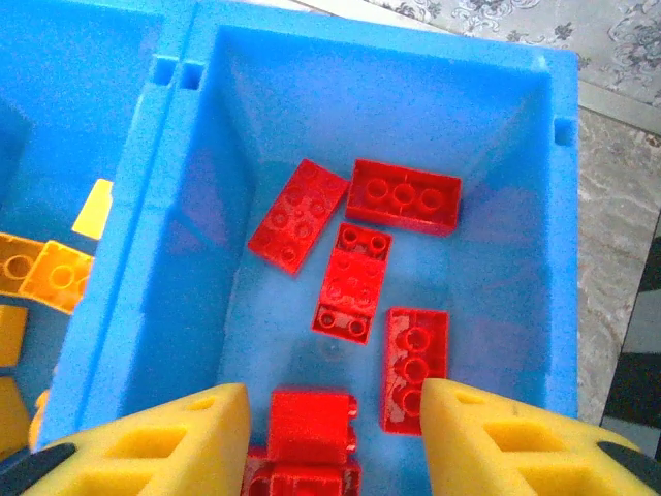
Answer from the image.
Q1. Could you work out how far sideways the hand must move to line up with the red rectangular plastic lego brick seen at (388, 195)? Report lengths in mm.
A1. 33 millimeters to the right

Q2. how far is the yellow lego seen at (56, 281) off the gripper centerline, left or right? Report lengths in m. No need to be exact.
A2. 0.15 meters to the left

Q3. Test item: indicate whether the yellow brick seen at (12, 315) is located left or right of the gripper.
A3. left

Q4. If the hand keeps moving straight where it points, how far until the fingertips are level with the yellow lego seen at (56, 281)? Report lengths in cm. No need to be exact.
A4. 12 centimeters

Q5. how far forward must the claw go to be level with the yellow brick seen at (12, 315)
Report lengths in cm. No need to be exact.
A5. 11 centimeters

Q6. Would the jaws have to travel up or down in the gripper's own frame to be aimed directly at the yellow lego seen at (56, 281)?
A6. down

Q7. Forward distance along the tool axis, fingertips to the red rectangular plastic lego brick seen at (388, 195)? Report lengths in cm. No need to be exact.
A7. 16 centimeters

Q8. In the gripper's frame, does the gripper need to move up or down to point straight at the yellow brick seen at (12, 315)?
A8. down

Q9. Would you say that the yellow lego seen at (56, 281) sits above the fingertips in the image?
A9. yes

